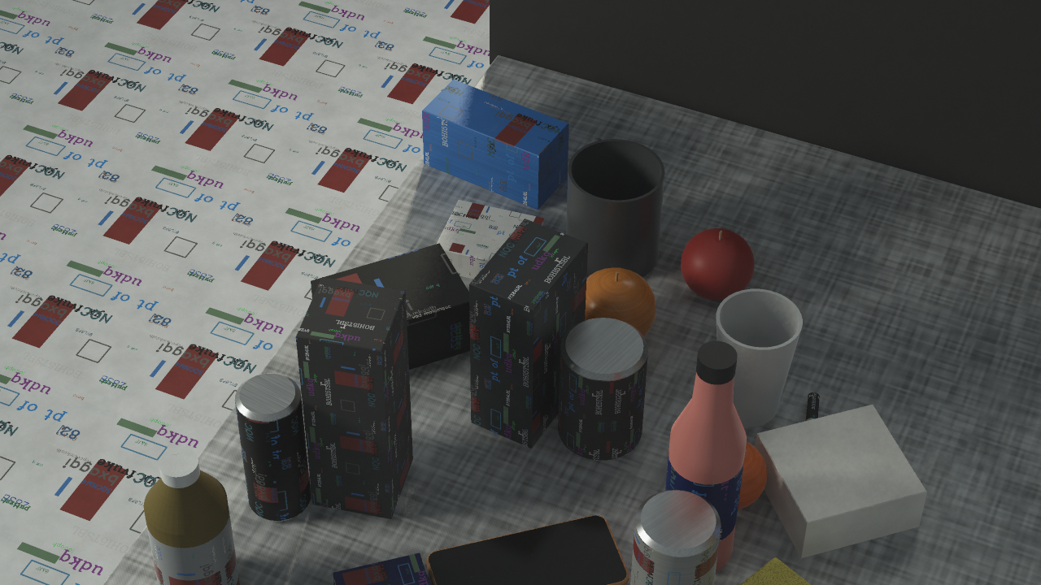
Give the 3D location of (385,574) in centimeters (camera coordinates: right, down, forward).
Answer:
(-10.9, 22.7, 162.1)

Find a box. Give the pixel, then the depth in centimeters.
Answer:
[839, 481], 167.0 centimeters

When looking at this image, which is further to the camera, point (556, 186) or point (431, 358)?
point (556, 186)

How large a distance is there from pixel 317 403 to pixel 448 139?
1.475ft

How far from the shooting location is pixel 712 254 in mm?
1847

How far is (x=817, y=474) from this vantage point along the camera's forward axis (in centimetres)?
167.4

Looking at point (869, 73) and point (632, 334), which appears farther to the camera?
point (869, 73)

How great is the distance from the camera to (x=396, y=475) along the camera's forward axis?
1687mm

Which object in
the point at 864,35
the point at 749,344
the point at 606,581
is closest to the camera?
the point at 606,581

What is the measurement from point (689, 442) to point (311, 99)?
205.4cm

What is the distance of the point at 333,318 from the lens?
1.58m

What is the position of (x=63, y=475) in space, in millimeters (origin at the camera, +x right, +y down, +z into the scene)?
(-656, 263, 2884)

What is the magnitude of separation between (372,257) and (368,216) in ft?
4.48

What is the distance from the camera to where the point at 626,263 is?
1886mm

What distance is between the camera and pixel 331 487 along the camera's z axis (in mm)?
1685

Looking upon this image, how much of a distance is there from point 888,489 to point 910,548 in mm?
57

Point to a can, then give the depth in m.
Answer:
(273, 446), 1.623 m

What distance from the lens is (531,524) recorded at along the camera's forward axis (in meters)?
1.70

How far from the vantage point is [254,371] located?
303.4 cm
